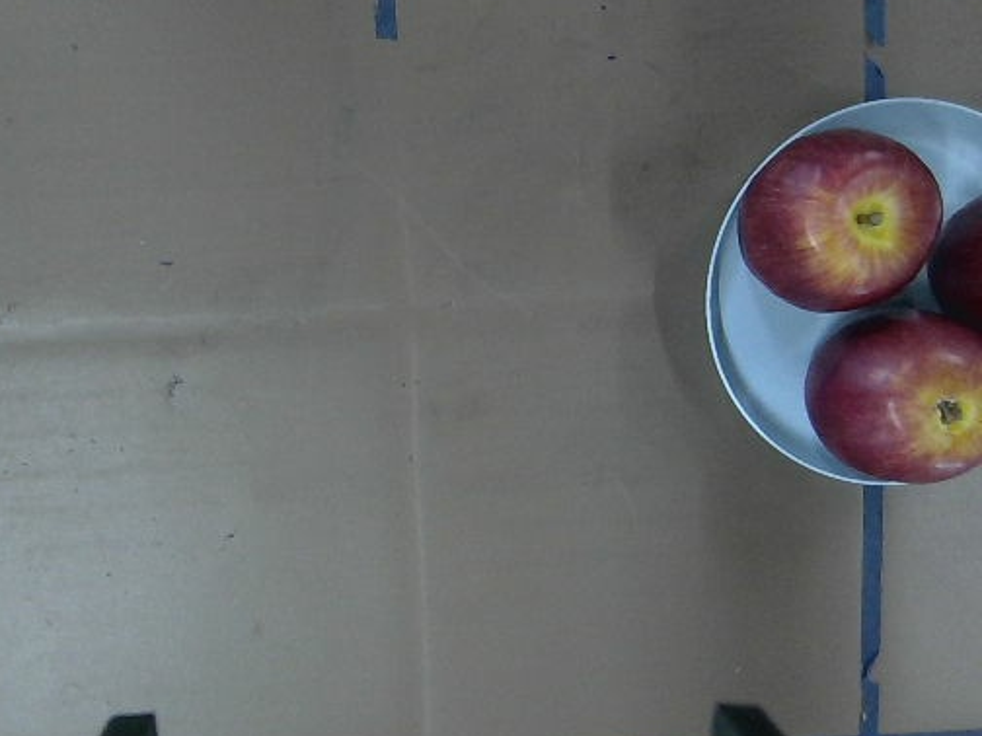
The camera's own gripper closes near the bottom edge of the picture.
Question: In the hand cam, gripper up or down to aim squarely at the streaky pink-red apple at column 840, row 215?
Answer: up

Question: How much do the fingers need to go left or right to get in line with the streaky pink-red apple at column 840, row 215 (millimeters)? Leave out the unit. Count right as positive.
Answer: 183

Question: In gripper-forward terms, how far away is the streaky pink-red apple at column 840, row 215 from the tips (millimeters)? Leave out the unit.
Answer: 227

